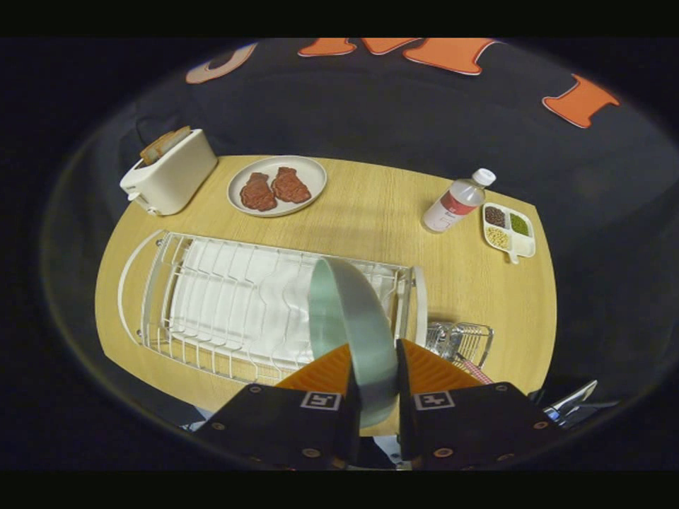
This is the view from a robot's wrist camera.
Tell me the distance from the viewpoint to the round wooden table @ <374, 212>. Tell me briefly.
Roughly 43.6 cm from the viewpoint.
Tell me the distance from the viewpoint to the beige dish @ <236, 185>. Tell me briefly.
Roughly 42.8 cm from the viewpoint.
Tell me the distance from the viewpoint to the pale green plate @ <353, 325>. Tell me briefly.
Roughly 10.8 cm from the viewpoint.
